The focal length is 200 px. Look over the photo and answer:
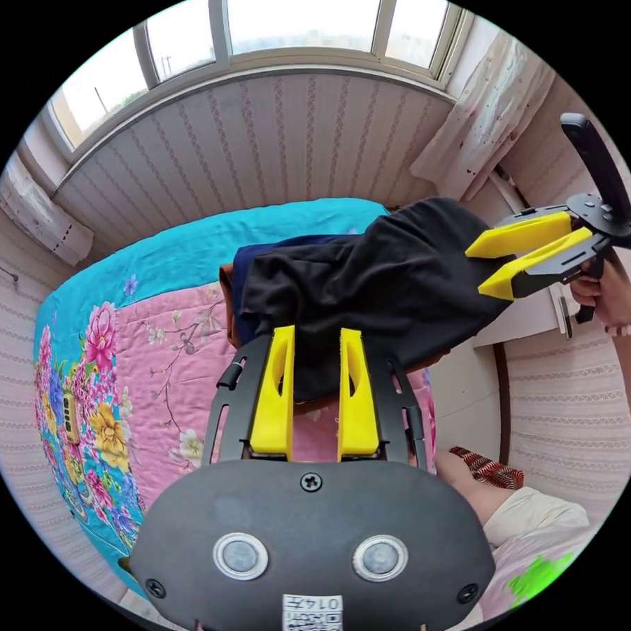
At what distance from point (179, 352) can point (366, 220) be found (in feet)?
2.06

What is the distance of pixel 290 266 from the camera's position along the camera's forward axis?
0.19 metres

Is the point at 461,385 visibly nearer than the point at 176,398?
No

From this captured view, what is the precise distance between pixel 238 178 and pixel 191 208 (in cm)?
38.9

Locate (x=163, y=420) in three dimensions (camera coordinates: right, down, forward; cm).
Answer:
(-40.2, 26.7, 37.4)

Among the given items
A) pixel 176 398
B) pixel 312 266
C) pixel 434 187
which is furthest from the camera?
pixel 434 187

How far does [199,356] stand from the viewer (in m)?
0.43

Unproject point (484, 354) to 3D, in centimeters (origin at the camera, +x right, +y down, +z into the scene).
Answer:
(115.2, 24.7, 102.1)

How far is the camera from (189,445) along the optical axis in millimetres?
363

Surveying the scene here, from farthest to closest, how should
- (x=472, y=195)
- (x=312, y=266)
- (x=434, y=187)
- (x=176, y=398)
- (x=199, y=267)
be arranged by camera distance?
(x=434, y=187) > (x=472, y=195) > (x=199, y=267) > (x=176, y=398) > (x=312, y=266)

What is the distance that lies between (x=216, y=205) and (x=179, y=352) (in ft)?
3.56

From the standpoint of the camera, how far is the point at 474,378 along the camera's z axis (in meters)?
0.97

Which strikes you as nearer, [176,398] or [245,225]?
[176,398]

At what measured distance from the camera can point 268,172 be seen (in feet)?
3.07

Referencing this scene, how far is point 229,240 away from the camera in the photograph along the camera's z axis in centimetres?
53.8

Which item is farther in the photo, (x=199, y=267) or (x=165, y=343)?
(x=199, y=267)

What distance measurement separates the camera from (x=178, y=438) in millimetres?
367

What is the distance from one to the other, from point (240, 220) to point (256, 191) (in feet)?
2.27

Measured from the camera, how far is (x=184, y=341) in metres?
0.44

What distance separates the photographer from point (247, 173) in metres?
0.91

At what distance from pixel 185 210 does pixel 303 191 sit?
0.79 metres

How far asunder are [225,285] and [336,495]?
29.3cm

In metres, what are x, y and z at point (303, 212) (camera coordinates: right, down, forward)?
(-0.035, -0.310, 0.548)
